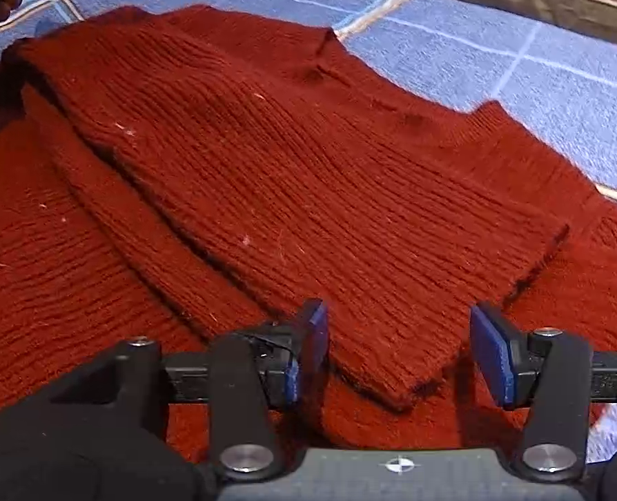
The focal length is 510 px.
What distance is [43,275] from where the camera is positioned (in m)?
0.212

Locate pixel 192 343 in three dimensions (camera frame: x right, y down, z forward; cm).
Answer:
(-4.4, 3.5, 19.0)

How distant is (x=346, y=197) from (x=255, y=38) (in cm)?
21.4

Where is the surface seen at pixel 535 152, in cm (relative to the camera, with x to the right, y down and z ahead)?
(12.8, -5.4, 26.8)

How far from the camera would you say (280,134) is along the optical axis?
229 mm

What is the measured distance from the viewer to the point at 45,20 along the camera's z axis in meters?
0.431

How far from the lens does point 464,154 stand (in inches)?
10.62

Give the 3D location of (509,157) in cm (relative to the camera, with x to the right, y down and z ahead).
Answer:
(11.0, -5.0, 26.5)

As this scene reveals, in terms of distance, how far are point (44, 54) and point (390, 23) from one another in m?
0.296

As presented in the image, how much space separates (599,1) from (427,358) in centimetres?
83.1

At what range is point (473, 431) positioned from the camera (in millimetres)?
140

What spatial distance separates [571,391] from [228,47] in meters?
0.349

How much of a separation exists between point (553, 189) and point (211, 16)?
0.965 ft

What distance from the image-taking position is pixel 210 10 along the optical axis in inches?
15.19

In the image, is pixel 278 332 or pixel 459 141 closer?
pixel 278 332

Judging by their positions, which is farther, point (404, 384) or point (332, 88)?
point (332, 88)

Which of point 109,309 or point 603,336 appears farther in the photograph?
point 109,309

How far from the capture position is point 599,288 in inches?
7.02

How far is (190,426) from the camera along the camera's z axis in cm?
15.2

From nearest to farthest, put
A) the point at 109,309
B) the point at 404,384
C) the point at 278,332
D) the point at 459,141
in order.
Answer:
the point at 278,332 < the point at 404,384 < the point at 109,309 < the point at 459,141

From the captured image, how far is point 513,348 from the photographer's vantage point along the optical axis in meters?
0.092

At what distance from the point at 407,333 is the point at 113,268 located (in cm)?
13.0

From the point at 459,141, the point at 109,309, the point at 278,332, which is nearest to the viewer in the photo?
the point at 278,332
